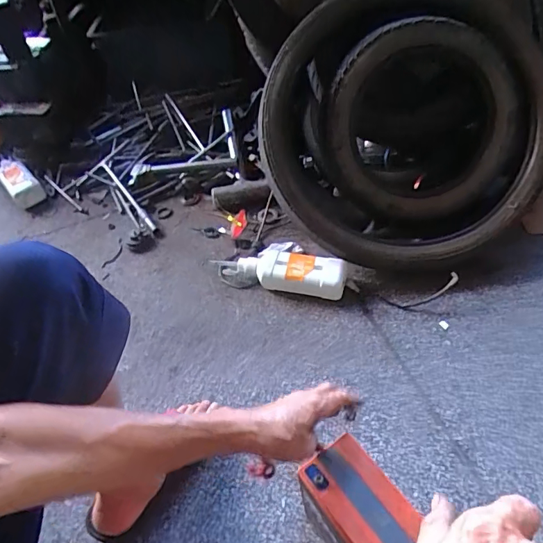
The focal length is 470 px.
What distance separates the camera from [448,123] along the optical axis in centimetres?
108.6

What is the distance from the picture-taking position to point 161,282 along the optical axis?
102.5cm

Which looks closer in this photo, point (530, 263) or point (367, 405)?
point (367, 405)

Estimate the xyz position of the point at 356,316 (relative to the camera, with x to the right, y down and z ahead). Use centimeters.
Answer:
(16.0, 8.4, 87.6)

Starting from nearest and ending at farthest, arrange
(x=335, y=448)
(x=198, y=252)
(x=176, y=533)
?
1. (x=335, y=448)
2. (x=176, y=533)
3. (x=198, y=252)

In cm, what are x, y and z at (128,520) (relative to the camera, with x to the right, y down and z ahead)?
(-18.3, 31.9, 59.6)

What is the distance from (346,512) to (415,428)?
0.900ft

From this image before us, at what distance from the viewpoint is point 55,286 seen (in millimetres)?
373

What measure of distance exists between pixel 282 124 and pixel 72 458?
100.8 centimetres

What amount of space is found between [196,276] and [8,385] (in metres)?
0.670

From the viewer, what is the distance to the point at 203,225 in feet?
3.701

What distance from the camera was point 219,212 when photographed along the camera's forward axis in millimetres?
1172

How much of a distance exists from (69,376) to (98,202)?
1004 millimetres

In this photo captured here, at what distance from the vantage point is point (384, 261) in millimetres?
914

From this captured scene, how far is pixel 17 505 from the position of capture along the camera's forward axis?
31.4cm

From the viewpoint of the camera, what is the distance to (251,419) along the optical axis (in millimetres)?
437

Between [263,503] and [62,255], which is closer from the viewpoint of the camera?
[62,255]

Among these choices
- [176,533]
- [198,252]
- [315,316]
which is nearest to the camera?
[176,533]

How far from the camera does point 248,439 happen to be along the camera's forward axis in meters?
0.422

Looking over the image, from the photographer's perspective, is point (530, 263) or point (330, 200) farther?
point (330, 200)

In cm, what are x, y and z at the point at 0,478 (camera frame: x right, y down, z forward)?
(-17.9, 13.6, 30.6)

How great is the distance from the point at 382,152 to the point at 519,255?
0.470 m

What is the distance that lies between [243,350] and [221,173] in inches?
21.51
